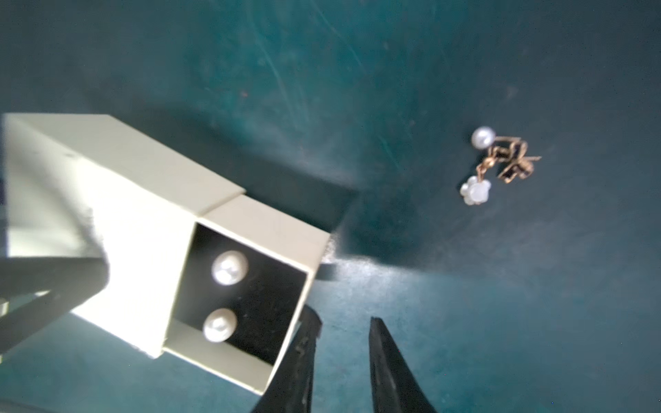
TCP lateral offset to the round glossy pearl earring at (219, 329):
left by 54 millimeters
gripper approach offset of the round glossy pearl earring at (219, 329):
10 millimeters
